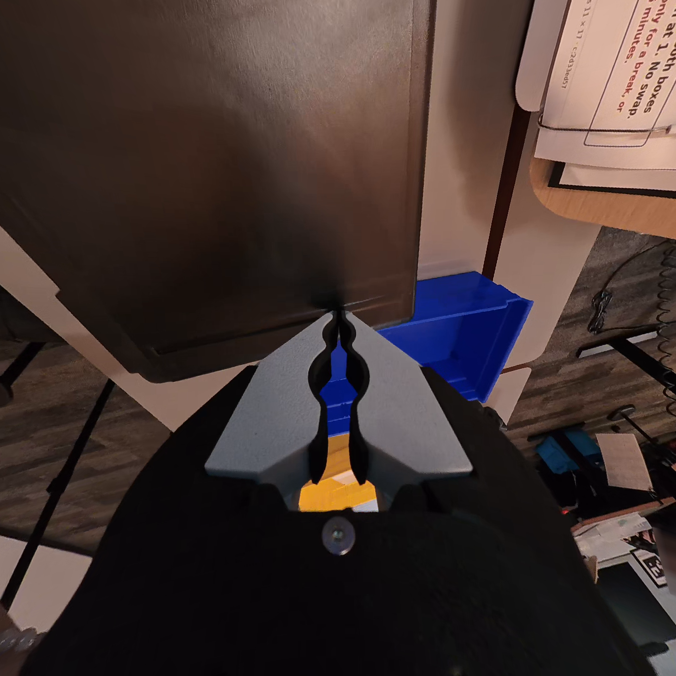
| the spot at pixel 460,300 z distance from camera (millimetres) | 356 |
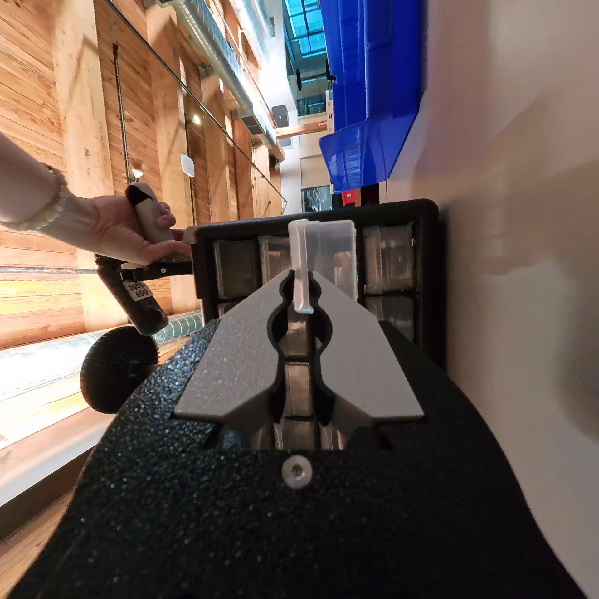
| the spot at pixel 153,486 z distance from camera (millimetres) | 48 |
